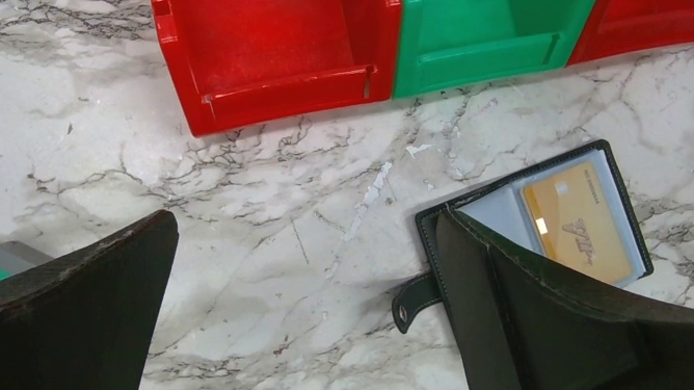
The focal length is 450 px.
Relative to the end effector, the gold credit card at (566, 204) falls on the right.
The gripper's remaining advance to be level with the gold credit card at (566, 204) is 4 inches.
